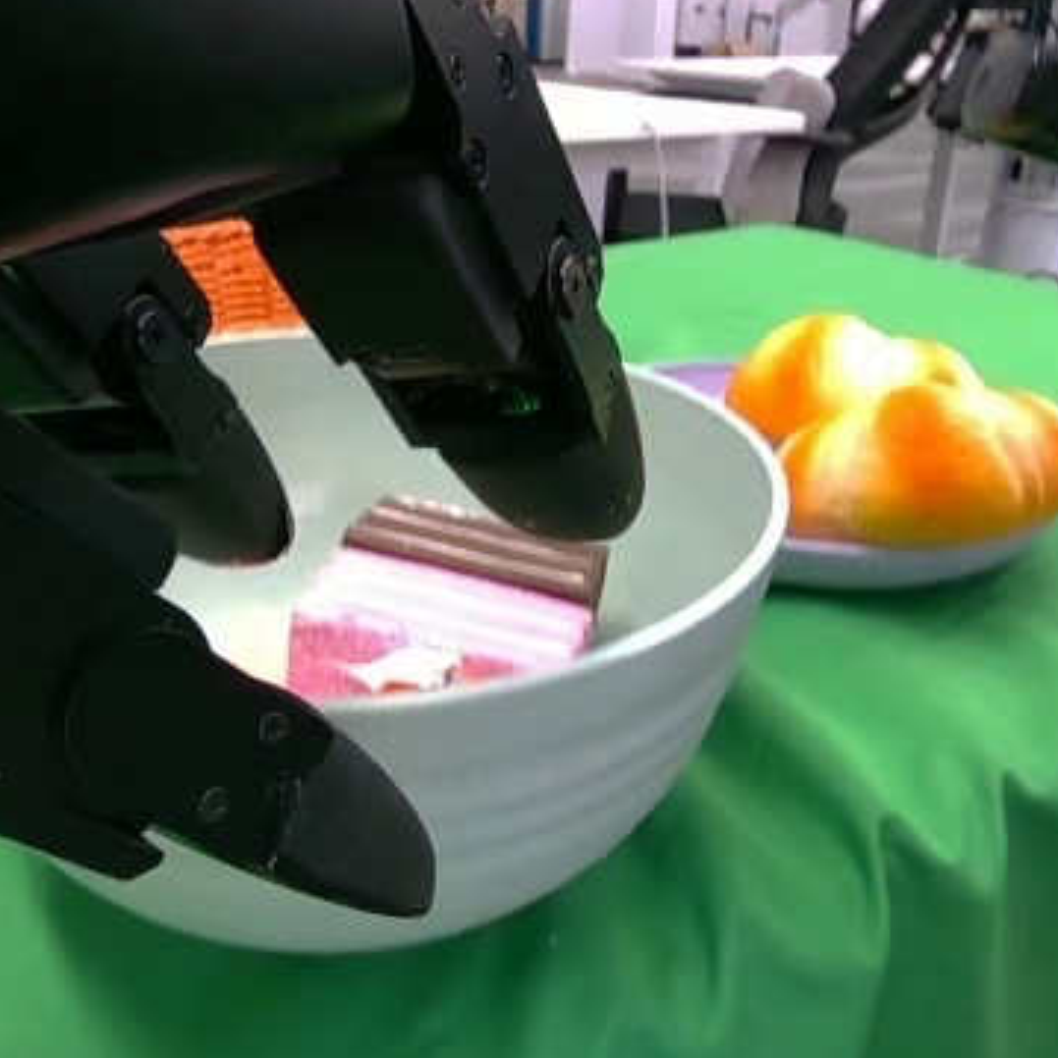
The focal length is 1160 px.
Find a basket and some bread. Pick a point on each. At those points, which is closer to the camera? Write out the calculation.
Basket: pixel (219, 254), depth ≈ 53.1 cm
Bread: pixel (926, 464), depth ≈ 35.5 cm
Compare the depths: 35.5 < 53.1
Closer: bread
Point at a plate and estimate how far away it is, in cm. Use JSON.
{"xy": [808, 564], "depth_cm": 37.3}
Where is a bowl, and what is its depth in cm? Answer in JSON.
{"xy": [531, 773], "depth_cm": 18.1}
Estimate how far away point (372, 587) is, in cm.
27.7
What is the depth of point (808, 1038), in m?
0.238
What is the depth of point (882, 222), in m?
3.256
